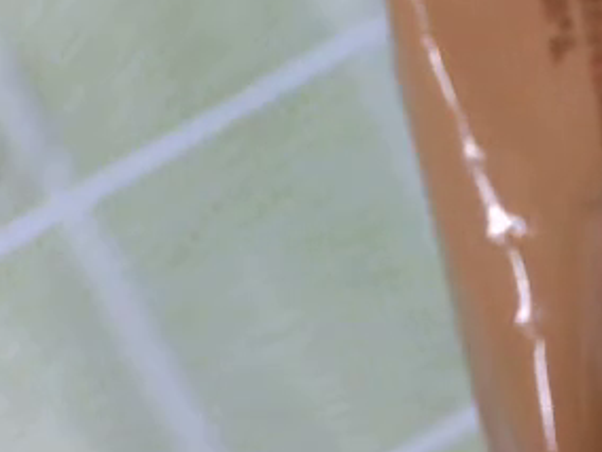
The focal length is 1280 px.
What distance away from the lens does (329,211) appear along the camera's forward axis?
157mm

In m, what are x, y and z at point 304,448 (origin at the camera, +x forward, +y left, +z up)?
(0.161, 0.000, -0.028)

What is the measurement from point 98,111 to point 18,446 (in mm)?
42

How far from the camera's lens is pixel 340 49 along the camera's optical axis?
6.08 inches

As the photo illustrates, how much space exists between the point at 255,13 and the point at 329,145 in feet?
0.059

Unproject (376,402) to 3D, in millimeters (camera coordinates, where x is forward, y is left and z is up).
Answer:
(161, -9, -22)

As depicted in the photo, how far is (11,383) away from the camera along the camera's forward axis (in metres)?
0.155

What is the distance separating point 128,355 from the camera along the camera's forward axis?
0.156m

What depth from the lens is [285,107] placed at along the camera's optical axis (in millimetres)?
155

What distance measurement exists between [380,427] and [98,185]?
4.7 centimetres

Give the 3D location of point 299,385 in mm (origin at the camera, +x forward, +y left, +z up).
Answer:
(160, 0, -20)

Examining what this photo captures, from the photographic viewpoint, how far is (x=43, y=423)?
15.6 centimetres

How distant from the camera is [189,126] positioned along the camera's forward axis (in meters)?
0.153

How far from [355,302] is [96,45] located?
0.145 feet

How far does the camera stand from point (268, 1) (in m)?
0.152

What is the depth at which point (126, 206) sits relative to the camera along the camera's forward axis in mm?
154

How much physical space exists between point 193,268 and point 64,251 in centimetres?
1.6

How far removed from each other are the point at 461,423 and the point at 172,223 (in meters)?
0.045
